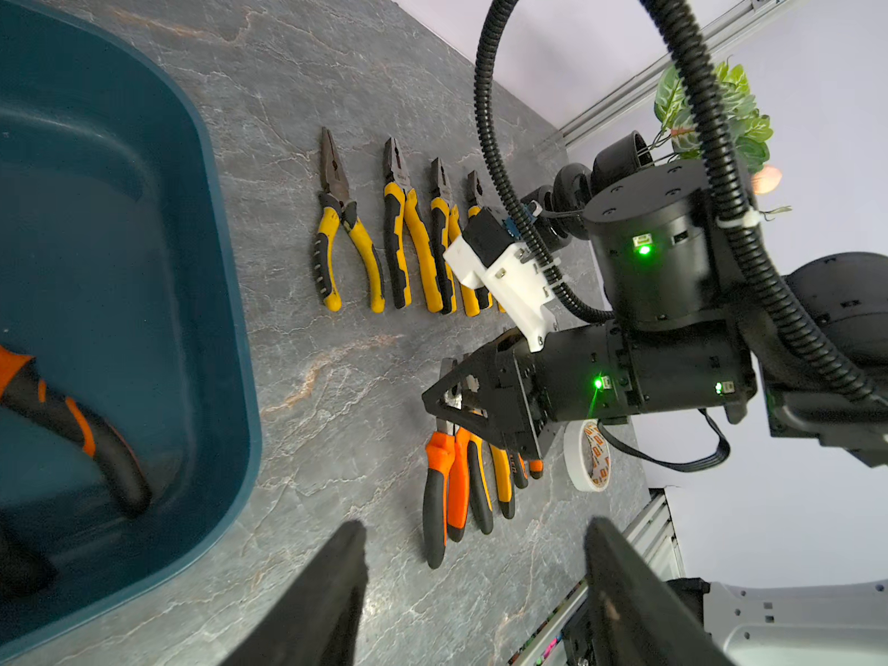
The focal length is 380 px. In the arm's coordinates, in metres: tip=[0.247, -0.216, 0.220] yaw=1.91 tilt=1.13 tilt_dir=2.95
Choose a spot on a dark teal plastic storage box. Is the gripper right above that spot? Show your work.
Dark teal plastic storage box: at (84, 265)
Going straight down, the gripper lands at: (469, 540)
Gap right in the picture ≈ -0.096 m
Gap up in the picture ≈ 0.121 m
Picture right, in the arm's axes = (cos(yaw), sin(yaw)) = (cos(1.91), sin(1.91)) = (-0.333, 0.943)
Picture up, in the arm's axes = (-sin(yaw), cos(yaw)) = (-0.943, -0.333)
Move = gap right × picture right + gap up × picture up = -0.096 × (-0.333, 0.943) + 0.121 × (-0.943, -0.333) = (-0.082, -0.131) m
Goal = tip + move = (0.247, -0.216) + (-0.082, -0.131) = (0.165, -0.347) m
Distance to move = √((-0.082)² + (-0.131)²) = 0.155 m
Lined up (within 0.02 m)? 0.155 ≥ 0.02, so no
